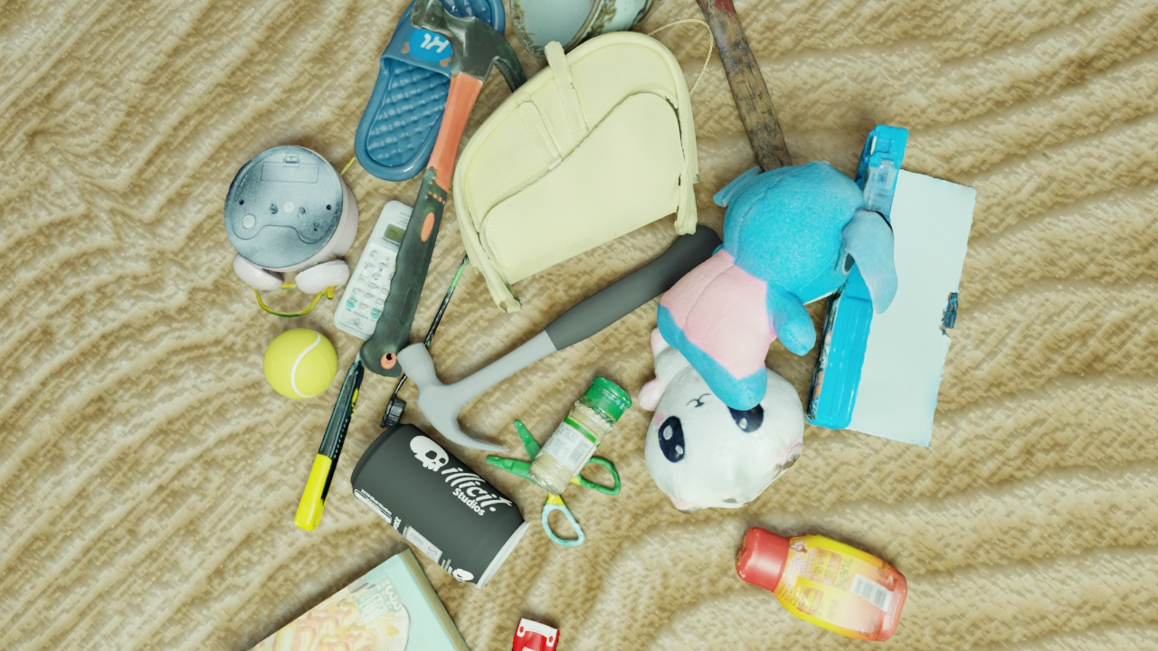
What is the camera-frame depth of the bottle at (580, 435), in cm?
73.1
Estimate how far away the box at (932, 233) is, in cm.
69.2
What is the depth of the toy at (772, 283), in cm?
65.6
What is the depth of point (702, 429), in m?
0.66
